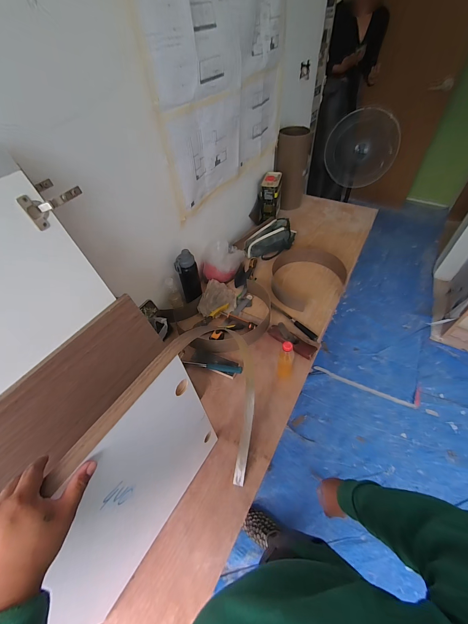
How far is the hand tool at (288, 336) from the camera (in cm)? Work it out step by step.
Opposite edges: (271, 325), (313, 356)
True span parallel to the image plane ≈ 19.5 cm
Span in the image = sqrt((313 - 271)^2 + (356 - 325)^2) = 52 px
Focal length ≈ 260 px
Depth = focal length * true span / span in the image = 260 * 19.5 / 52 = 97.5 cm
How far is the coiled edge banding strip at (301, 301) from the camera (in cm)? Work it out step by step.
Opposite edges: (271, 278), (347, 278)
True span parallel to the image plane ≈ 34.1 cm
Span in the image = 347 - 271 = 76 px
Depth = focal length * true span / span in the image = 260 * 34.1 / 76 = 116.7 cm
